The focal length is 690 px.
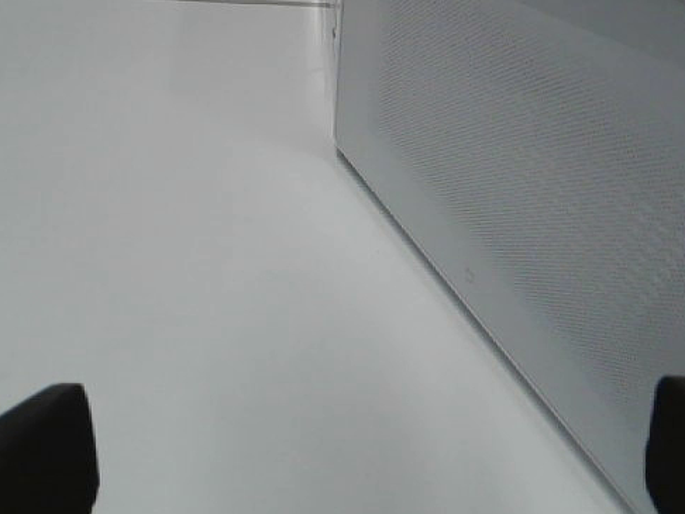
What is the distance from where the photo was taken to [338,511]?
1.191 feet

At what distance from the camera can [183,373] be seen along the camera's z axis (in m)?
0.414

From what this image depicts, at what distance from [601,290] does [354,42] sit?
0.235 meters

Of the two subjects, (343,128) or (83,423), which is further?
(343,128)

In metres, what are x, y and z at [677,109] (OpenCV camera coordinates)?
(0.124, -0.055, 0.253)

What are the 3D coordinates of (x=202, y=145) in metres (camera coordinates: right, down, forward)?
(-0.109, -0.087, 0.547)

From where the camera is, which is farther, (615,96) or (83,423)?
(615,96)

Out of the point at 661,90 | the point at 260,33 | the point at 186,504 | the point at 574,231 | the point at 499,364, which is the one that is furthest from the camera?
the point at 260,33

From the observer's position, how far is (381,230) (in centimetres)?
49.4

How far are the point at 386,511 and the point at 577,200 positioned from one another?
186mm

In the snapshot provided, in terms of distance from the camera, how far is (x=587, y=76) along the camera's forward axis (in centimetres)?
28.7

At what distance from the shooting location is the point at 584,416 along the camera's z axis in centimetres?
37.3

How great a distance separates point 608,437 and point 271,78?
404mm

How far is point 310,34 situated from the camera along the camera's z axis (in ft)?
2.142

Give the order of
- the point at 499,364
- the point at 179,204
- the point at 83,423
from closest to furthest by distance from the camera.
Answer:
the point at 83,423, the point at 499,364, the point at 179,204

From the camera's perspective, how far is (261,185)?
521 mm

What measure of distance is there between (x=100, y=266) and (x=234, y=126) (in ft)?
0.543

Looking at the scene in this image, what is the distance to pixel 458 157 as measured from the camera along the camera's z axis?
1.289 ft

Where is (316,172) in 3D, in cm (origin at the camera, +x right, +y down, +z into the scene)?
(-2.0, -6.5, 53.2)

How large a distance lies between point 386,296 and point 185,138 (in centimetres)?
21.6

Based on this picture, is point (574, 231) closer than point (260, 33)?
Yes

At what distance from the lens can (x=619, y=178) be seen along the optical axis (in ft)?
0.948

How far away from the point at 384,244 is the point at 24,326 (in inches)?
9.13
